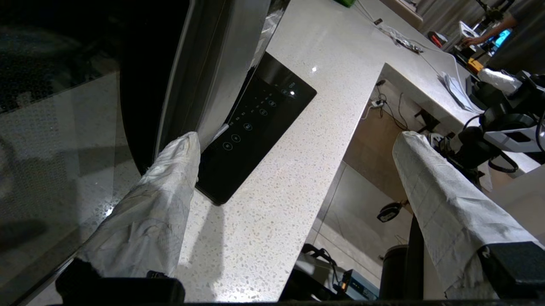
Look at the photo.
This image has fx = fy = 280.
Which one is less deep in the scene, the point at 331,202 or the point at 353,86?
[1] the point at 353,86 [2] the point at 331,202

1

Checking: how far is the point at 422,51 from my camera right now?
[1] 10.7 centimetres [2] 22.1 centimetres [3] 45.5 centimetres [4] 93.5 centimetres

4

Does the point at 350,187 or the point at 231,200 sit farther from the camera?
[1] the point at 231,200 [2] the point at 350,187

2

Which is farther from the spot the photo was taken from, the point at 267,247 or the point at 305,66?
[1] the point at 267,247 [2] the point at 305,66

2

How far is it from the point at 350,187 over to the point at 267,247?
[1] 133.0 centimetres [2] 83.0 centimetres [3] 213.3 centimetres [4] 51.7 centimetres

1

